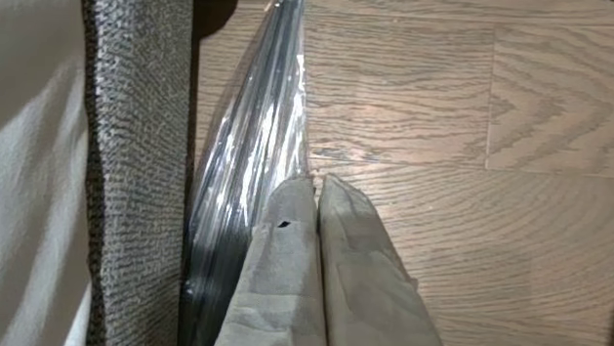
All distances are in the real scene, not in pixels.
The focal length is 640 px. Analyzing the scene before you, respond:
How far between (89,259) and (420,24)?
1.411 ft

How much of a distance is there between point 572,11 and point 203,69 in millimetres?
339

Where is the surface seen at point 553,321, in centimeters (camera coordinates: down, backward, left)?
(13.7, -59.5, -22.5)

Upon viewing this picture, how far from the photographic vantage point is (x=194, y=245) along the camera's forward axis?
0.54 meters

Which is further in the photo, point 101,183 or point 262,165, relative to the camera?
point 262,165

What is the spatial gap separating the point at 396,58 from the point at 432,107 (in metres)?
0.06

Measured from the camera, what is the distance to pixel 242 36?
59.6cm

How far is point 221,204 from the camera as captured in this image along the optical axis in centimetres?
55.5

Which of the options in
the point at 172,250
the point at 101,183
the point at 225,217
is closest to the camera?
the point at 101,183

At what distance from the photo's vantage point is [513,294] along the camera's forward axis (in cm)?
59.5

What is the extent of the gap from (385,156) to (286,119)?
98mm

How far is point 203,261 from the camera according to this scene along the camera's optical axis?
54.0 centimetres

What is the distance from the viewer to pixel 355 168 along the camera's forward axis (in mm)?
598

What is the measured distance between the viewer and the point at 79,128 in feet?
0.79

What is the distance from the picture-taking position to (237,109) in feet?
1.89

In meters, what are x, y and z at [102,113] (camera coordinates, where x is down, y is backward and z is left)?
(-0.025, -0.272, 0.089)

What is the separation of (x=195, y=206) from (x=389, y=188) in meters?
0.18

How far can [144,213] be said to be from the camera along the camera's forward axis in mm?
331

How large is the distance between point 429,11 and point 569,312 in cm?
30.3

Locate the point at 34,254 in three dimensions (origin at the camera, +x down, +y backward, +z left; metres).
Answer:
(0.025, -0.190, 0.085)

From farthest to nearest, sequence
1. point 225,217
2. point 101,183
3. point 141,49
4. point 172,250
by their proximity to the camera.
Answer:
1. point 225,217
2. point 172,250
3. point 141,49
4. point 101,183

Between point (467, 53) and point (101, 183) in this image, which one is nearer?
point (101, 183)

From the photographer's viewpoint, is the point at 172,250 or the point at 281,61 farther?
the point at 281,61
